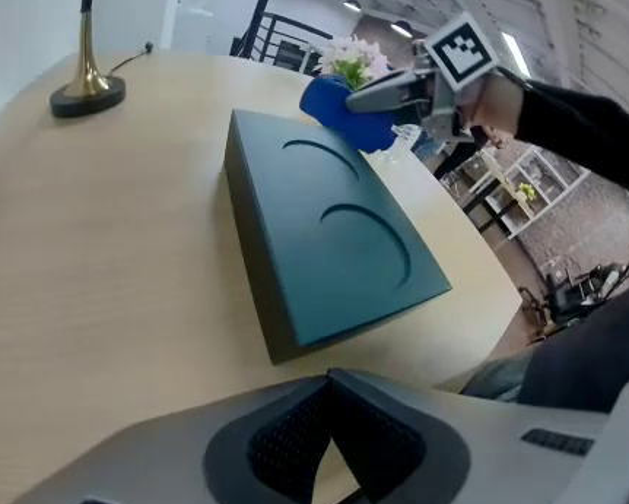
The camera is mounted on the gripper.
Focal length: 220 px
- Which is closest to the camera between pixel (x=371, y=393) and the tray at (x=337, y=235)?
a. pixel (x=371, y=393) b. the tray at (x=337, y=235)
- a
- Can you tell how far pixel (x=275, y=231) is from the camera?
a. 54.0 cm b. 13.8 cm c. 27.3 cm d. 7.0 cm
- b
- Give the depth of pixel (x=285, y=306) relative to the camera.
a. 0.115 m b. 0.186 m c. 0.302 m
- a
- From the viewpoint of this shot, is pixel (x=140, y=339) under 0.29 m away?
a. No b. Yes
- b
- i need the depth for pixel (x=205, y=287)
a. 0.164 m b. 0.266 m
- a
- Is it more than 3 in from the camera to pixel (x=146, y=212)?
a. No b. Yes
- b
